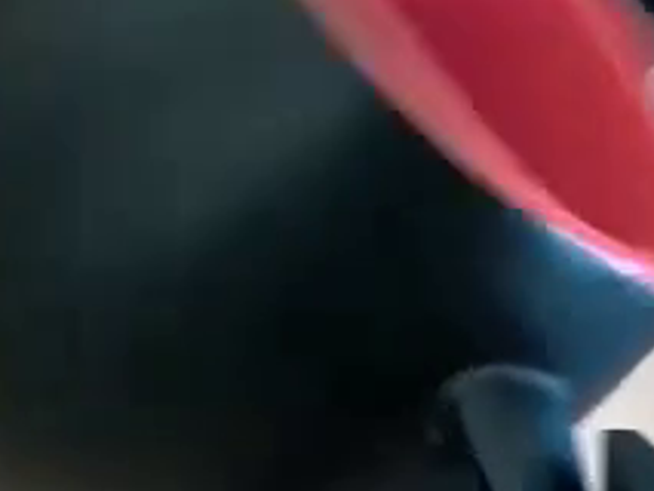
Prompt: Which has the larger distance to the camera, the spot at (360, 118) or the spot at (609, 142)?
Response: spot at (609, 142)

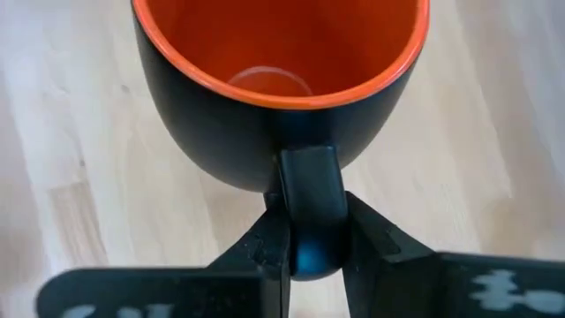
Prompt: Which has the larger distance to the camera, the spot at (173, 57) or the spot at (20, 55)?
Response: spot at (20, 55)

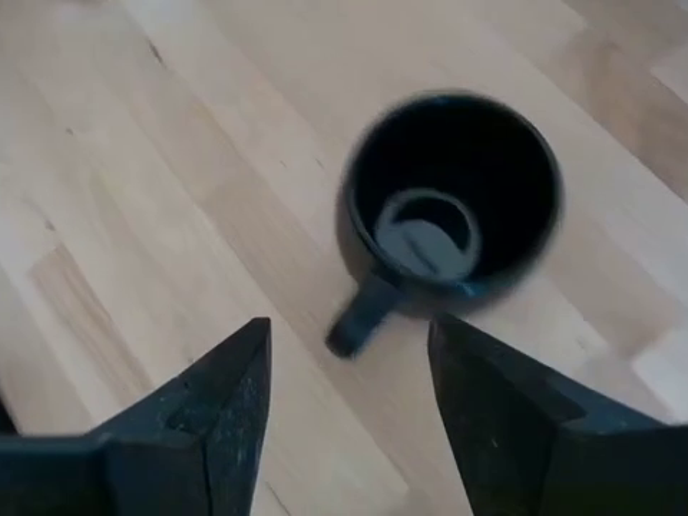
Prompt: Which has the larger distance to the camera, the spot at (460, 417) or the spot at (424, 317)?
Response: spot at (424, 317)

